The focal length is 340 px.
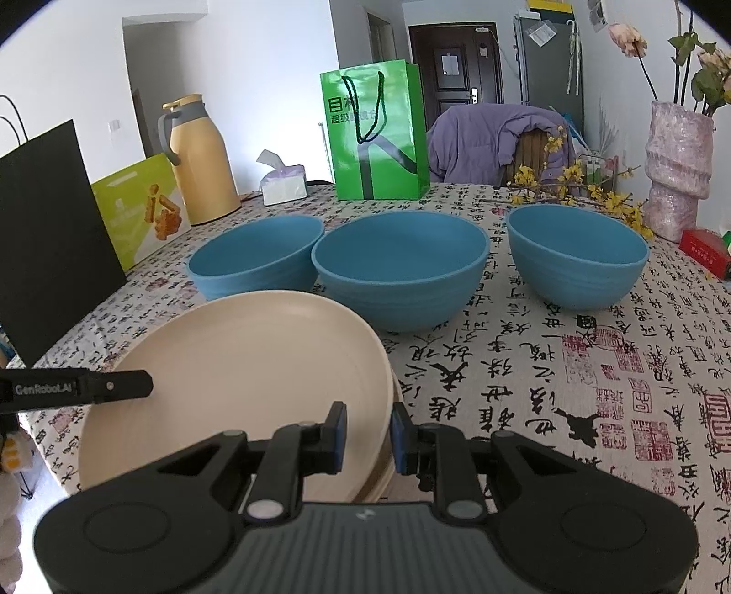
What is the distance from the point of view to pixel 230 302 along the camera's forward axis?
22.9 cm

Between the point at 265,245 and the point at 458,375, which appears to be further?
the point at 265,245

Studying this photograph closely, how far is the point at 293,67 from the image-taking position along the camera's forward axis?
7.704 feet

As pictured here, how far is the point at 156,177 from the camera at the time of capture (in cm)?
58.6

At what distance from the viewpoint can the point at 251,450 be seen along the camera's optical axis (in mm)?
86

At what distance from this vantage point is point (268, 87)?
8.324 ft

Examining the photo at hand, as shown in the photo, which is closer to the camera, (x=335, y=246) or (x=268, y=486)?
(x=268, y=486)

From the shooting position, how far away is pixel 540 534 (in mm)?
45

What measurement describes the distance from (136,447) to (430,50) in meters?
5.379

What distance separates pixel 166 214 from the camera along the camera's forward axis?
0.634m

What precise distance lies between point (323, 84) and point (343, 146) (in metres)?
0.142

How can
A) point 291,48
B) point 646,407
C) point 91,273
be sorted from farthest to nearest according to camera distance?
point 291,48, point 91,273, point 646,407

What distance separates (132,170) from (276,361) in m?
0.641

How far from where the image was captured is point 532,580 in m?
0.035

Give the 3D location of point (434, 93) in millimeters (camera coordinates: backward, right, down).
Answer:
(-3977, 982, -3422)

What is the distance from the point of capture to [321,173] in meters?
3.010

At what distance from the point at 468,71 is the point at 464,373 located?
16.826 feet

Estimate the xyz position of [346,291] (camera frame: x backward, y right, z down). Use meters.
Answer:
(-0.248, -0.015, -0.028)

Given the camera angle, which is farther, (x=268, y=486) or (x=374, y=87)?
(x=374, y=87)

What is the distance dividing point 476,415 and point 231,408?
0.166 m

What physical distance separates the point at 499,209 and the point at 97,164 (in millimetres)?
2913

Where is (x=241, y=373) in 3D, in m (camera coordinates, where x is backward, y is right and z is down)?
(-0.219, -0.085, 0.030)

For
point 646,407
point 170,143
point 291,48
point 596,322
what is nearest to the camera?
point 646,407
